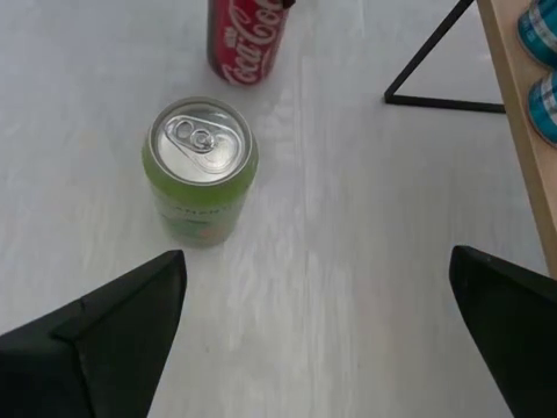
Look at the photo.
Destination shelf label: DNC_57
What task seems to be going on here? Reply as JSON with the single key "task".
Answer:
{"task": "picking up the green can"}
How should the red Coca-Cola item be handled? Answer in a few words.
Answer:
Gently, without denting it.
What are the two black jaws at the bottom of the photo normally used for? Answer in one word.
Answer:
Gripping
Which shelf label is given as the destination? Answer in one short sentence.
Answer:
The destination shelf label is DNC_57.
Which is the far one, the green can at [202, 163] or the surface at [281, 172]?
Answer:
The surface at [281, 172].
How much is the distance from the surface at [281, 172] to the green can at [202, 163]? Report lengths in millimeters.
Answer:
153mm.
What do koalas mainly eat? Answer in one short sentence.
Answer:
Koalas mainly eat eucalyptus leaves.
